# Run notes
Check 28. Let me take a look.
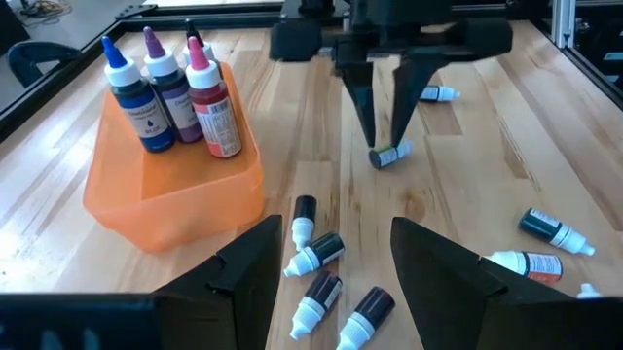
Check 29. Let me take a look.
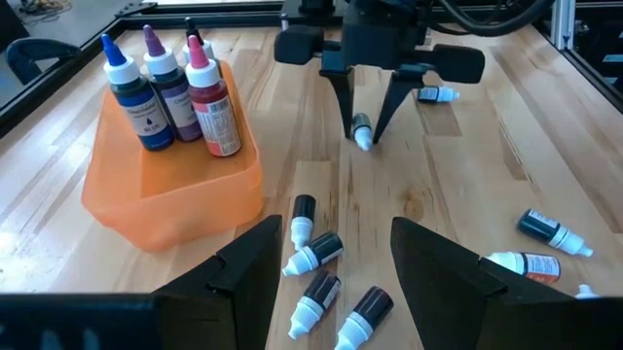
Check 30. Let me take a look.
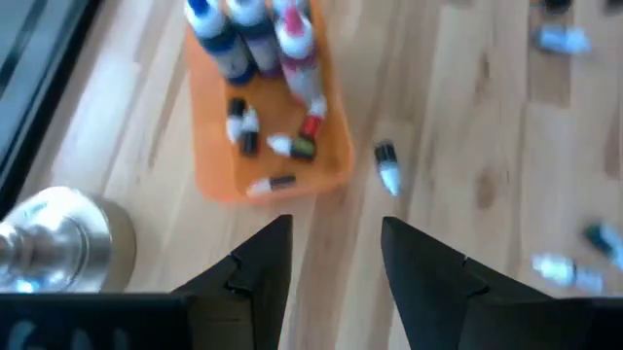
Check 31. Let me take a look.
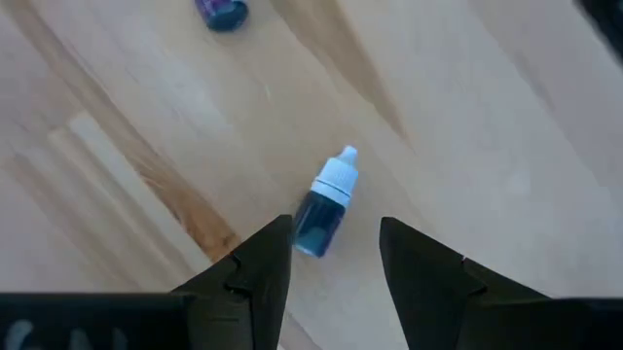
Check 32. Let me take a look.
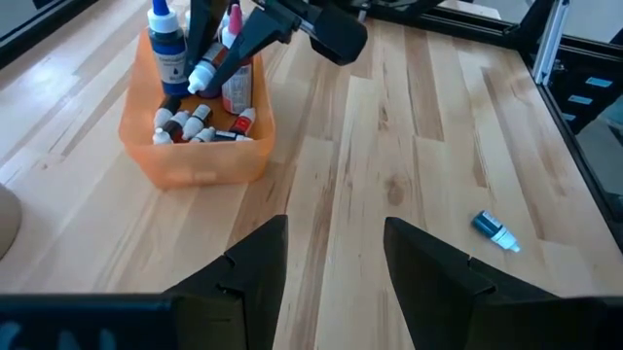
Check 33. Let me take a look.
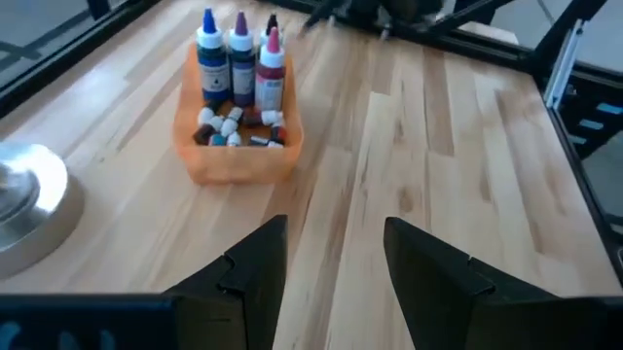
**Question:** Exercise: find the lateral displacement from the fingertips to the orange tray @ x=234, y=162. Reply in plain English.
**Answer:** The left/right displacement of the orange tray @ x=234, y=162 relative to the tool tip is 9 cm to the left.

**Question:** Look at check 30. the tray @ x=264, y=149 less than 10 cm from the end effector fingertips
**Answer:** no

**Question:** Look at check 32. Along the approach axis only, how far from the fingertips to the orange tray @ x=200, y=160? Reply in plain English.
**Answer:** Depth-wise, along the approach, the orange tray @ x=200, y=160 lies in front of the fingers by 16 cm.

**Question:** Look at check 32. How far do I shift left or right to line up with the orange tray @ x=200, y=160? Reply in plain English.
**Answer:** The horizontal offset in the image from the tool tip to the orange tray @ x=200, y=160 is 11 cm to the left.

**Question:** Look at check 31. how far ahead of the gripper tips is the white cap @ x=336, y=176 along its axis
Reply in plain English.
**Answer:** Only counting the approach direction, the white cap @ x=336, y=176 is forward of the fingertip plane by 4 cm.

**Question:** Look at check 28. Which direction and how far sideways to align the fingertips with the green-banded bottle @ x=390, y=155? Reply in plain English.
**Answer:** I need to move sideways to line up with the green-banded bottle @ x=390, y=155, and the move is 7 cm to the right.

